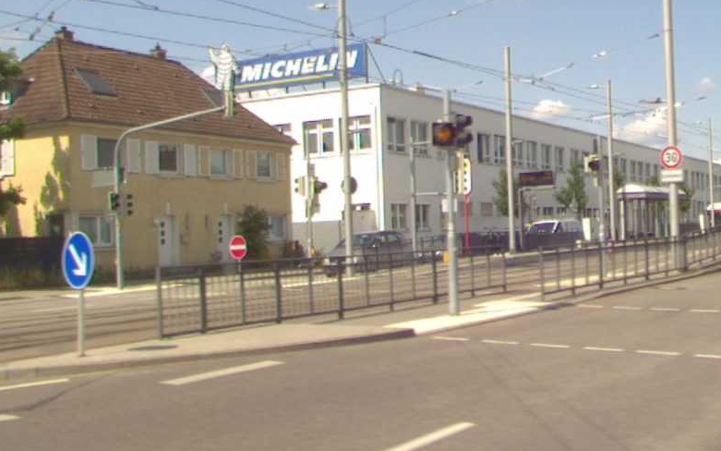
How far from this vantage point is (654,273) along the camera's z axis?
21.3 metres

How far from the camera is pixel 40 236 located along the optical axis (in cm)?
3760

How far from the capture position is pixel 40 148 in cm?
3763

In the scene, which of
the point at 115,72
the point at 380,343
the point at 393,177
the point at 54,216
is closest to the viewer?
the point at 380,343

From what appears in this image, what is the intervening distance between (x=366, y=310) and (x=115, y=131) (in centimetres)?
2439

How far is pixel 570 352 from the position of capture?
33.8 ft

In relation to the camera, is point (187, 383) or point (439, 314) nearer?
point (187, 383)

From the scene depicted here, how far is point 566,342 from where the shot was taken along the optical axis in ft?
37.2

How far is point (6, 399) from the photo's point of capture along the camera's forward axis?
8309mm

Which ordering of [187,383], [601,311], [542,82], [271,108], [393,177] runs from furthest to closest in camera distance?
[271,108] > [393,177] > [542,82] > [601,311] > [187,383]

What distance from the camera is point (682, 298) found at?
17198 mm

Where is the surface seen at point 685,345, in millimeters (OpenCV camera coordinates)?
(4107, 1458, 11004)

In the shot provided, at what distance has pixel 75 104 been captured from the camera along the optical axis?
1476 inches

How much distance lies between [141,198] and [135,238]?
1.64 metres

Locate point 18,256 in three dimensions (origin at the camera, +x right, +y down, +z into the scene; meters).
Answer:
(-12.30, 1.09, 35.87)

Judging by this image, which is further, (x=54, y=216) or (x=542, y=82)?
(x=54, y=216)

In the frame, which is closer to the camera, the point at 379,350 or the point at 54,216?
the point at 379,350

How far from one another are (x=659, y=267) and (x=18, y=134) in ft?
73.5

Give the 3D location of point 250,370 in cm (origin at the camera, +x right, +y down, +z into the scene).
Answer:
(-106, 139, 941)

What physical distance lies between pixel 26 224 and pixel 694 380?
33841mm

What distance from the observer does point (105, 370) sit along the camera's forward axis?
32.6 feet

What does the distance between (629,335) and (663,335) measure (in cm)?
46

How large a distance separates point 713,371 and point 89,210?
104 feet
